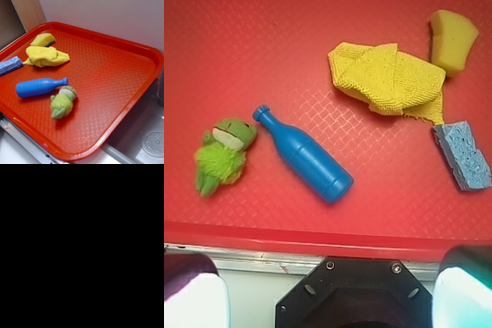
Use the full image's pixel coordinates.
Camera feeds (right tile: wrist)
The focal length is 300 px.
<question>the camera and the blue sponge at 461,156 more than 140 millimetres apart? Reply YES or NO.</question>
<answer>YES.</answer>
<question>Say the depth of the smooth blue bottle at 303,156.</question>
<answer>~269 millimetres.</answer>
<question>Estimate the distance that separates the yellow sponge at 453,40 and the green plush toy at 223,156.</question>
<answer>~245 millimetres.</answer>
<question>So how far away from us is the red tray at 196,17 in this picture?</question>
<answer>~306 millimetres.</answer>
